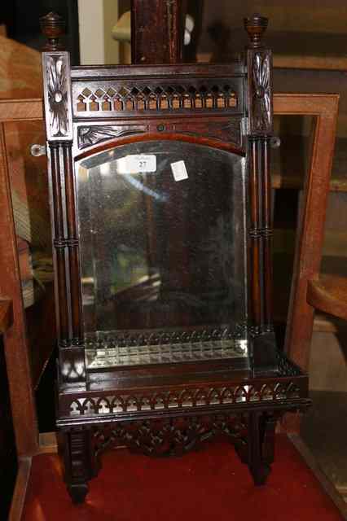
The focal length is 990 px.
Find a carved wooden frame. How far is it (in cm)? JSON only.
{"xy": [184, 119], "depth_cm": 158.7}
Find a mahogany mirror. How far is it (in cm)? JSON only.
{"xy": [164, 257], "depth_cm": 163.4}
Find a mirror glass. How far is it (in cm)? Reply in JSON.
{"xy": [163, 254], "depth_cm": 163.2}
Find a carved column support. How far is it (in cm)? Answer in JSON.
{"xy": [63, 202], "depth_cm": 155.6}
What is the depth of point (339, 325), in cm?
213.1
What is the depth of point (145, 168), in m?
1.595
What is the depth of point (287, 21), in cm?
217.8
